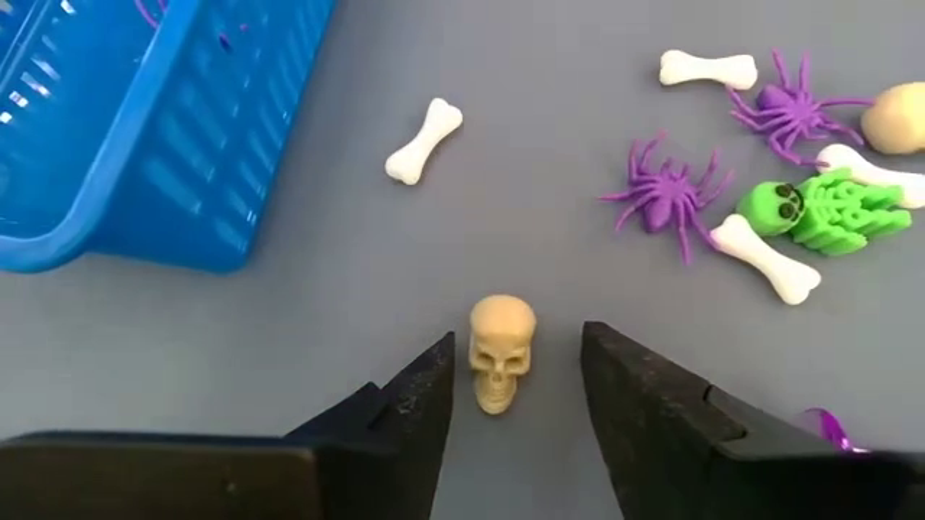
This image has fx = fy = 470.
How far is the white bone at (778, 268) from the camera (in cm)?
10.3
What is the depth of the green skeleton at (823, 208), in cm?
11.3
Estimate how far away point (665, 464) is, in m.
0.069
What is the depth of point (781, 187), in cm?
10.8
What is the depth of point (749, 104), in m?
0.125
